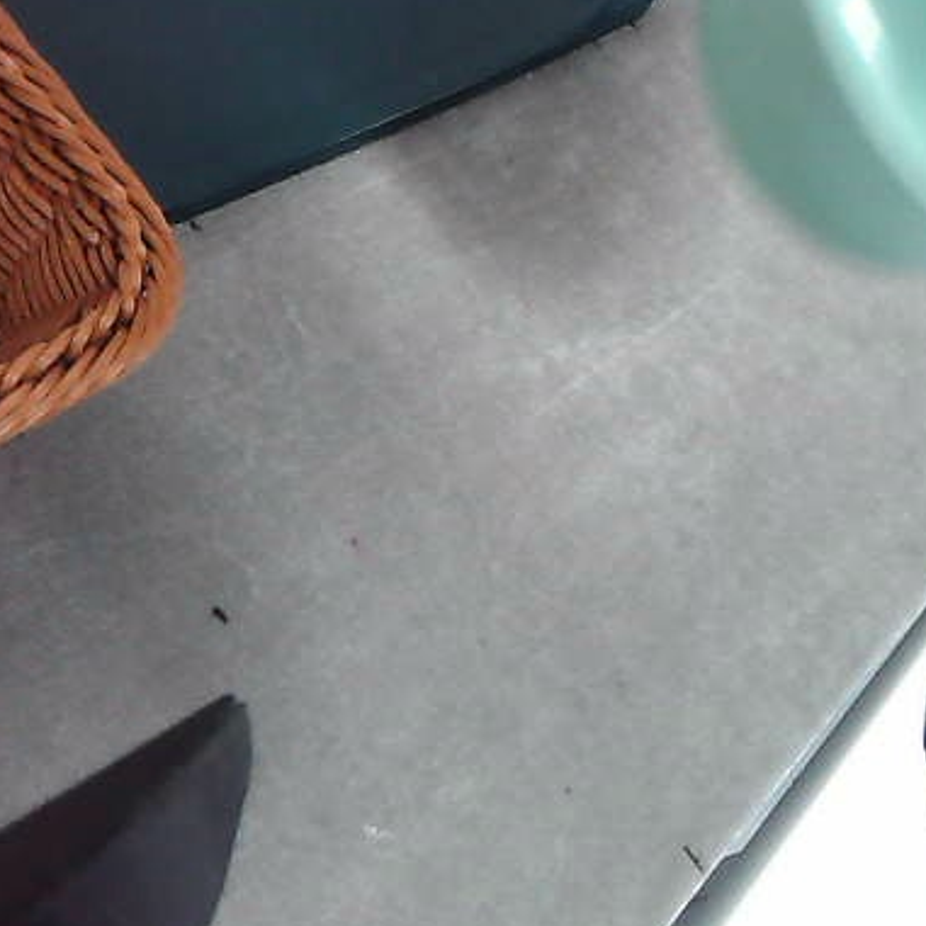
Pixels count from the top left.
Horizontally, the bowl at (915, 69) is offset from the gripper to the right.
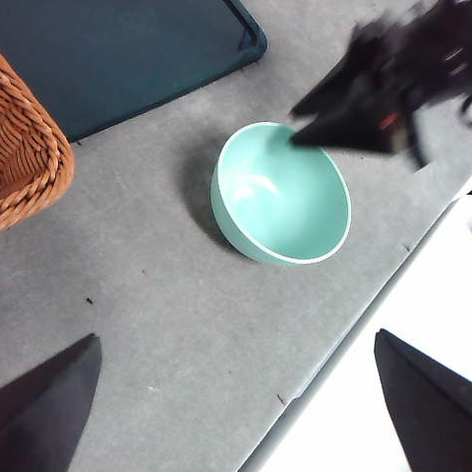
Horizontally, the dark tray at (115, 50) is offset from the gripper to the left.
